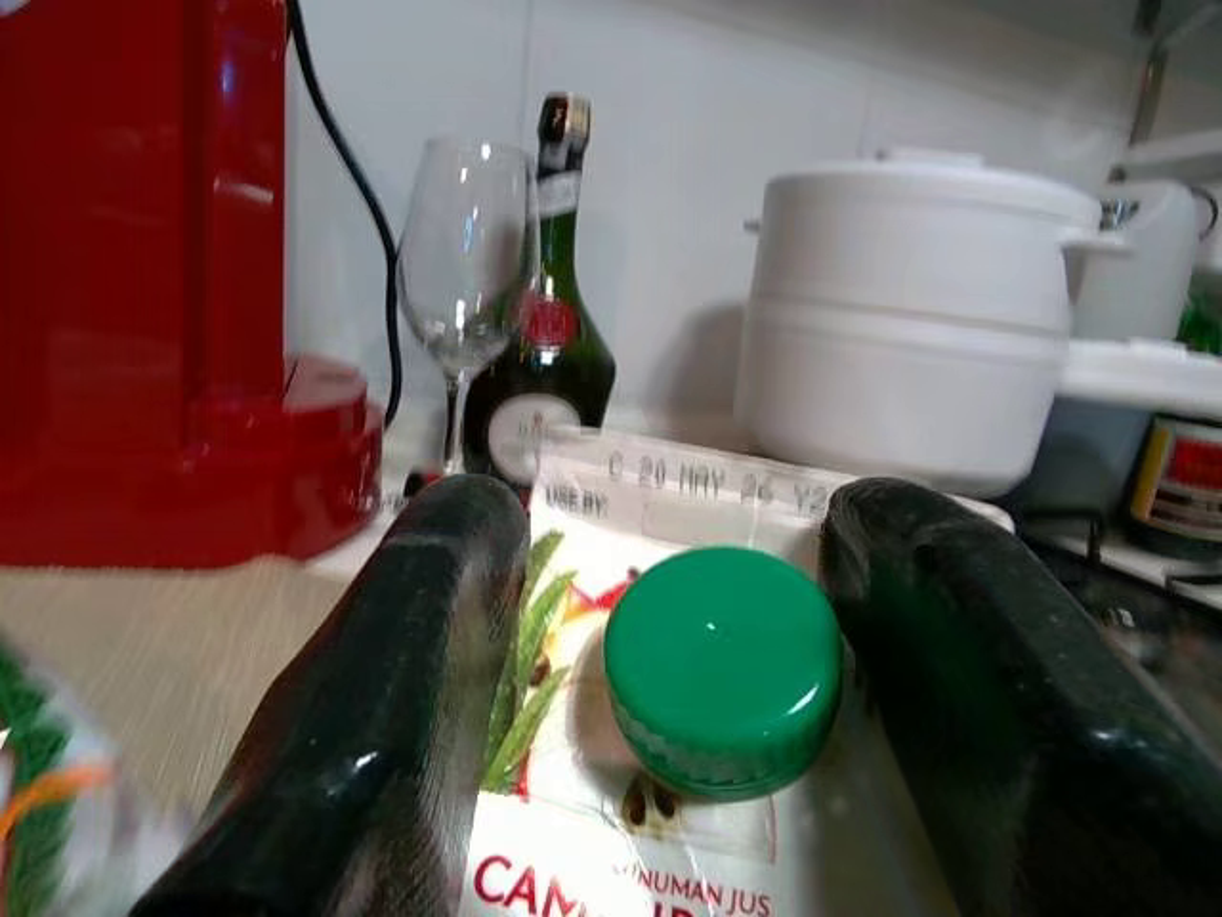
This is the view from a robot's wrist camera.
- estimated width of the green cap at 722,667: 2.5 cm
- the green cap at 722,667 depth (from camera): 8.2 cm
